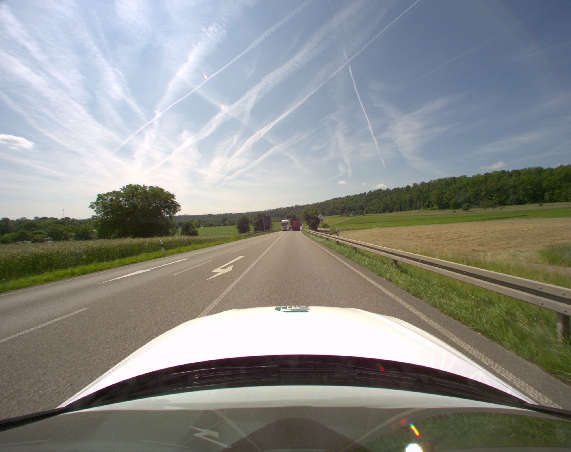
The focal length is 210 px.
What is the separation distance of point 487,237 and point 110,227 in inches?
3011

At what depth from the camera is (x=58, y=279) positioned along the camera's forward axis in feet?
24.3

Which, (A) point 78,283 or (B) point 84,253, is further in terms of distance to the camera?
(B) point 84,253

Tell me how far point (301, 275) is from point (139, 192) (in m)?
57.4

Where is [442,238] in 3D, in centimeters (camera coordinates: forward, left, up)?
(4100, -2941, -259)

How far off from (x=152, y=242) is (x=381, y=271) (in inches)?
613

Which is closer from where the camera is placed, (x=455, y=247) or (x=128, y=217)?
(x=455, y=247)

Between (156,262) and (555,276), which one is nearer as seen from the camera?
(555,276)

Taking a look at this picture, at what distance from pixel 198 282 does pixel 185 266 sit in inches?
130

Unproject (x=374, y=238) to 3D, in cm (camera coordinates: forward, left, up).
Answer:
(5410, -2162, -350)

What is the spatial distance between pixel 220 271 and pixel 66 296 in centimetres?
373

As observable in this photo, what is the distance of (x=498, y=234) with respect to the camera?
3963cm

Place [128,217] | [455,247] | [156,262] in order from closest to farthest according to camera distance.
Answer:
1. [156,262]
2. [455,247]
3. [128,217]

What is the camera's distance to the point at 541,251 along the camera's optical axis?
15501 mm

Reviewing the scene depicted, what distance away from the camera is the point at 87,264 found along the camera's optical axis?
1065 cm

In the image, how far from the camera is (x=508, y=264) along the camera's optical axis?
1026 cm

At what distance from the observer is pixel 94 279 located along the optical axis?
6.99 metres

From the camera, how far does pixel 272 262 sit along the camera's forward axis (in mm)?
8900

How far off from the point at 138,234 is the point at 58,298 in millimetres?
58395

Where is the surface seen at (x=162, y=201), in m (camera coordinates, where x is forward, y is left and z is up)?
(54.09, 32.14, 5.85)

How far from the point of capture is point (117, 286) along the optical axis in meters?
5.99

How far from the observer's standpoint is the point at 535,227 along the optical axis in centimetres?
4591

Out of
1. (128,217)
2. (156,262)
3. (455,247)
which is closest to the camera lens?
(156,262)
